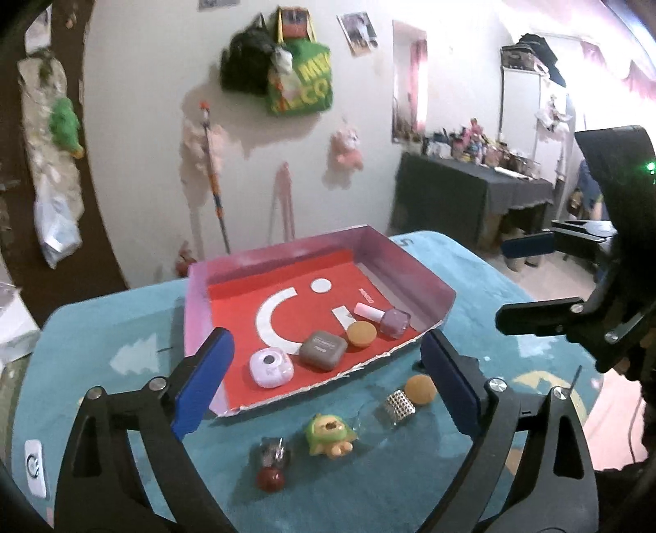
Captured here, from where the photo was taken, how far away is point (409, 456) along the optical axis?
181 mm

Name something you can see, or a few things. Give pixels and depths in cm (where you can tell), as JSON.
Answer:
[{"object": "purple nail polish bottle", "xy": [388, 320], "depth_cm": 31.9}, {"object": "orange disc", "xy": [420, 390], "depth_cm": 23.2}, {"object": "brown case", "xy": [324, 351], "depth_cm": 28.2}, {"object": "white earbud case", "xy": [272, 367], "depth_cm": 24.9}, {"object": "white remote", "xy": [35, 468]}, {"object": "dark desk", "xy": [472, 197], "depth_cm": 111.2}]

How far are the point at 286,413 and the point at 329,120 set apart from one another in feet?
4.54

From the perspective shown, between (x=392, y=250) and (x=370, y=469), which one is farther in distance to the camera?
(x=392, y=250)

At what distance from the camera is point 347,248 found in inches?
17.68

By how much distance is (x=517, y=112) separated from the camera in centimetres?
151.6

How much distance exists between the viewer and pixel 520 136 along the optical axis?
5.232 ft

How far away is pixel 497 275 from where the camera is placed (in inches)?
16.95

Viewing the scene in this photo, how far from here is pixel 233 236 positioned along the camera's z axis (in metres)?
1.33

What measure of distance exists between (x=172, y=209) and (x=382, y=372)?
126.8 cm

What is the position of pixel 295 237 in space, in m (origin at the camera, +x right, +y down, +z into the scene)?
(-0.177, -0.155, 1.493)

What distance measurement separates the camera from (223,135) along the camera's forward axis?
3.475 ft

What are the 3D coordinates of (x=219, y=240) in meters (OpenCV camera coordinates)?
(-0.583, -0.123, 1.299)

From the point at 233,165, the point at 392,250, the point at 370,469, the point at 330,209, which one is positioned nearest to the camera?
the point at 370,469

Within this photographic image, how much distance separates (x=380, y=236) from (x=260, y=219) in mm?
1052

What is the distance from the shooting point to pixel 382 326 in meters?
0.32

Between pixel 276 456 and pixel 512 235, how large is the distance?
7.905ft

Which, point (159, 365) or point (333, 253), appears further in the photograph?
point (333, 253)
